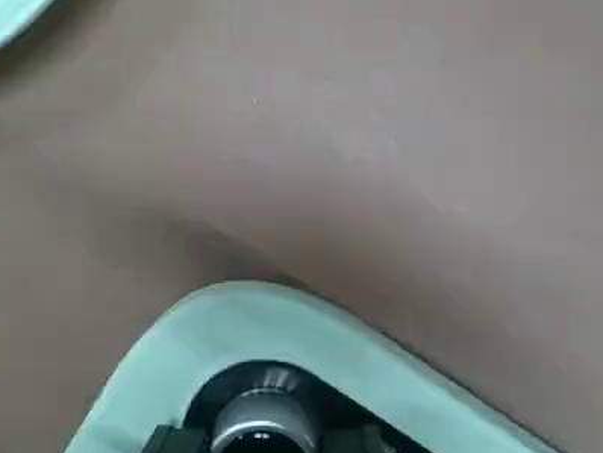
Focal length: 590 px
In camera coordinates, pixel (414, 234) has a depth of 218 mm.
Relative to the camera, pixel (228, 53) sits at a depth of 218 mm.
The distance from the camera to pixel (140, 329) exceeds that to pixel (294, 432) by 78 mm.
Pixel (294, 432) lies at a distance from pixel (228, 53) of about 137 mm.
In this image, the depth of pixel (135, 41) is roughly 219 mm.
